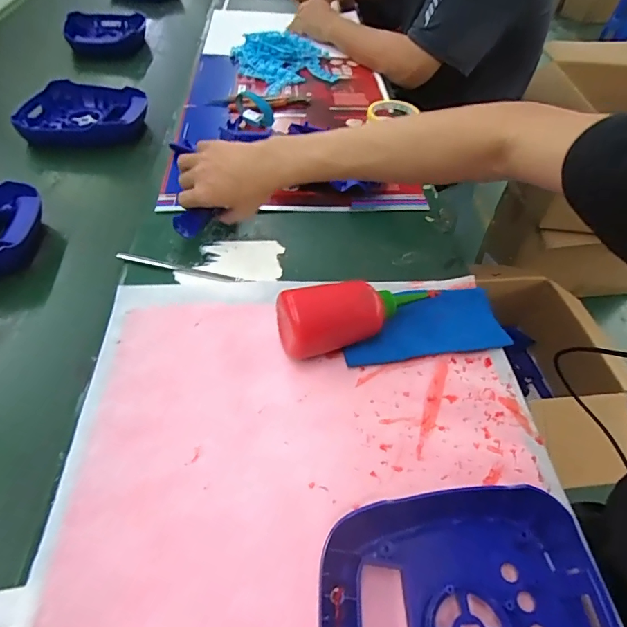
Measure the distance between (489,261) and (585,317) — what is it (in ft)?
1.443

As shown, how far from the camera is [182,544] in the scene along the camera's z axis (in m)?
0.299

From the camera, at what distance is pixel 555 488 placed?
0.341 m

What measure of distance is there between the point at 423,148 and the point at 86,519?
40.4 cm

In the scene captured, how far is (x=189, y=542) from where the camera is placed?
300mm

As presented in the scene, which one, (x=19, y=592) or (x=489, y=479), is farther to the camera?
(x=489, y=479)

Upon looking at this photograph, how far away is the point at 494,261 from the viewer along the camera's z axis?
1487 mm

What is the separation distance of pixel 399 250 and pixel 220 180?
0.775 feet

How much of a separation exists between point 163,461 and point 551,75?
1.416 meters

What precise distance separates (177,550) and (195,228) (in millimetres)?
346

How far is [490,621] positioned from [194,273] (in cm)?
41.3

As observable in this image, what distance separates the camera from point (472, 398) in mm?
392

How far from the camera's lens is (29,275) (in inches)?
20.67

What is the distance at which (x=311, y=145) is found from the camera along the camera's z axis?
1.370 feet

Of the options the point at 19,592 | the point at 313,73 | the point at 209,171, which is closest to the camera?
the point at 19,592

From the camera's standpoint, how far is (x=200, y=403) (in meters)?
0.377

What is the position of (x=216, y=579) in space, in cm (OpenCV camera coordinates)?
(-6.6, 18.2, 28.7)

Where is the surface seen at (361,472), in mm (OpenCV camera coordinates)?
(39, 130, 344)

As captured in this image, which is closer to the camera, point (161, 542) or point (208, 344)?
point (161, 542)

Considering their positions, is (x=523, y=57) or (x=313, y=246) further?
(x=523, y=57)

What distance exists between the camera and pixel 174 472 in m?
0.335

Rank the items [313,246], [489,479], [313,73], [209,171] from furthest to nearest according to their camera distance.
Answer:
[313,73] → [313,246] → [209,171] → [489,479]

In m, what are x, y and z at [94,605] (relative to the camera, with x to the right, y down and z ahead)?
(-0.141, 0.187, 0.270)
